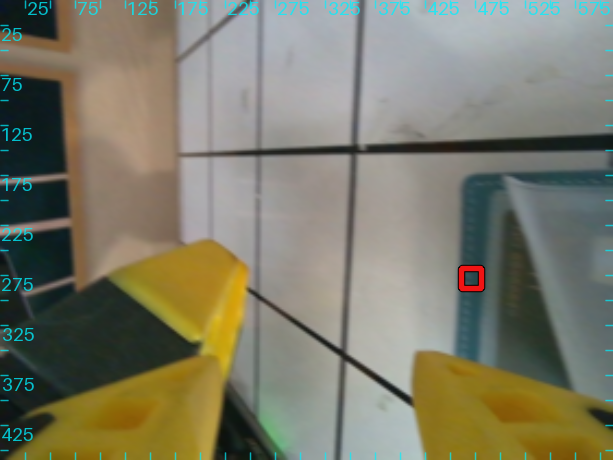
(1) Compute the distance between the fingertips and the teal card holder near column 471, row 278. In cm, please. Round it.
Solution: 6 cm
